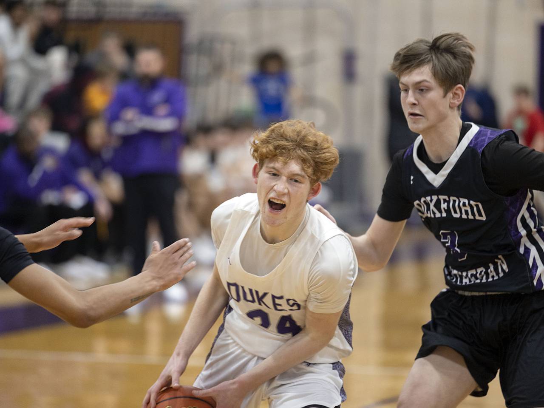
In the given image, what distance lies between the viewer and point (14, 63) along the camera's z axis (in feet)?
63.5

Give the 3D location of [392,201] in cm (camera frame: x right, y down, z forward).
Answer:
(53, -1, 718)

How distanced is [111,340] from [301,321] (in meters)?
5.83

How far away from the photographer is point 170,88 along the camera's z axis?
16.2m

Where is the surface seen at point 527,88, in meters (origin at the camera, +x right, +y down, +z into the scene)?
(4.12, -1.86, 26.26)

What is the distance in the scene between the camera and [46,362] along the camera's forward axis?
10.7 meters

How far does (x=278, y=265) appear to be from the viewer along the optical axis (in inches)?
241

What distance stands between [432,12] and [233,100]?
12.7 ft

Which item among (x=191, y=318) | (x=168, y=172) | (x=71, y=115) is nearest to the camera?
(x=191, y=318)

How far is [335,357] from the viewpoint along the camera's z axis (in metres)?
6.54

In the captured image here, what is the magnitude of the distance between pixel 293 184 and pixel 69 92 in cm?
1393

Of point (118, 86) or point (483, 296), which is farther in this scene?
point (118, 86)

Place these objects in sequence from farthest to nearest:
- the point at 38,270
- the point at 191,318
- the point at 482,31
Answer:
the point at 482,31
the point at 191,318
the point at 38,270

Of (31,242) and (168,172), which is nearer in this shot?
(31,242)

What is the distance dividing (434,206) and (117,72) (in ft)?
48.0

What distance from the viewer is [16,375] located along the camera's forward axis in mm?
10007

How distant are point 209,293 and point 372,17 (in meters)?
22.5

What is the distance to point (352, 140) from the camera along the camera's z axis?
2818 cm

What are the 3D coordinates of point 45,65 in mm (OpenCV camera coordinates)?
(-2791, -1703, 20043)

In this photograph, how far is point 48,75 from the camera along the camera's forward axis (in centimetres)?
1998

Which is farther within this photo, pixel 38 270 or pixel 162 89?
pixel 162 89

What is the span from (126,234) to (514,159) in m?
13.0

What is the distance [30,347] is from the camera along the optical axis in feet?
38.0
